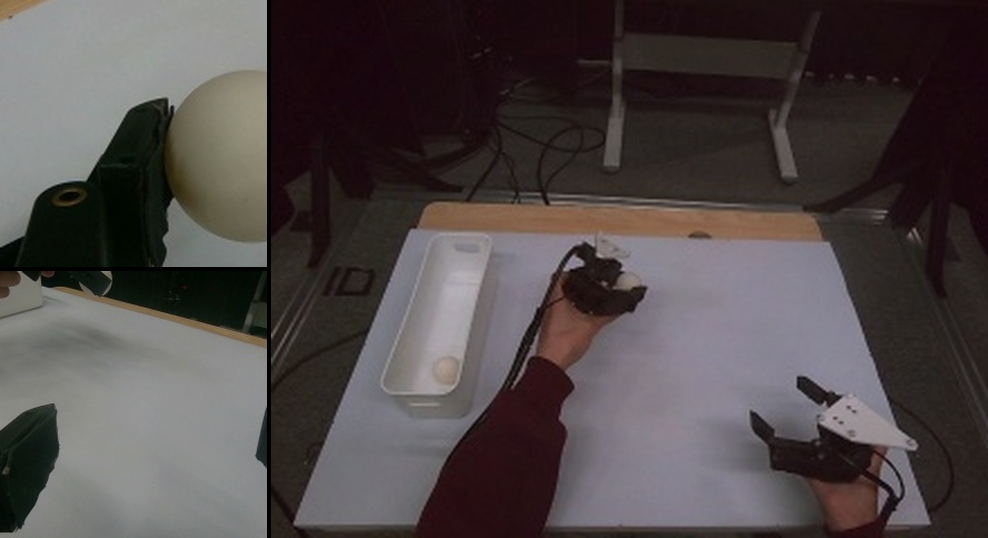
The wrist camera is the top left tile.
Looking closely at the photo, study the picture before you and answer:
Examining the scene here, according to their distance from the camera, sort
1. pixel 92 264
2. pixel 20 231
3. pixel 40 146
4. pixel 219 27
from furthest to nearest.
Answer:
pixel 219 27
pixel 40 146
pixel 20 231
pixel 92 264

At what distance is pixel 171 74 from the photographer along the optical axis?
0.23 meters

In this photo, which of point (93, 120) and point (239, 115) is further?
point (93, 120)

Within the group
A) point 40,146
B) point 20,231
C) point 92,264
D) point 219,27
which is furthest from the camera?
point 219,27

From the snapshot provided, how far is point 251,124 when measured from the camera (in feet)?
0.22

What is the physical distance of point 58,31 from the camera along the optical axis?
250 millimetres

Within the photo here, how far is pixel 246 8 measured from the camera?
249 millimetres

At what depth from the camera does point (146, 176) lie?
76 millimetres

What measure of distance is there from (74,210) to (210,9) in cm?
21.2

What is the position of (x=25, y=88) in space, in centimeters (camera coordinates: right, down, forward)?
(-5.8, -2.5, 23.0)

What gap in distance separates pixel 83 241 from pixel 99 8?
0.22 m

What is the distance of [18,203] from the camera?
0.20m

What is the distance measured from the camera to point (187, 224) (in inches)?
7.15

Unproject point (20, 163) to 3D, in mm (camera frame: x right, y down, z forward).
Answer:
(-54, 15, 207)

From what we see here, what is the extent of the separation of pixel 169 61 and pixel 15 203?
11.2cm

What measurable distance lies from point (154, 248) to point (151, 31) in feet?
0.61

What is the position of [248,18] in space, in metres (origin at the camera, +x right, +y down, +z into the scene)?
(0.075, -0.076, 0.244)

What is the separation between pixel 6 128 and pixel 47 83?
0.110ft

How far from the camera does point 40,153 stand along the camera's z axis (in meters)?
0.21

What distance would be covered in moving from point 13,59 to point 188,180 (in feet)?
0.61

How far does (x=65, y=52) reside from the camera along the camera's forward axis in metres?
0.24

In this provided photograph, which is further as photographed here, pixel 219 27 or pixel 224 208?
pixel 219 27

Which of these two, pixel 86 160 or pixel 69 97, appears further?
pixel 69 97
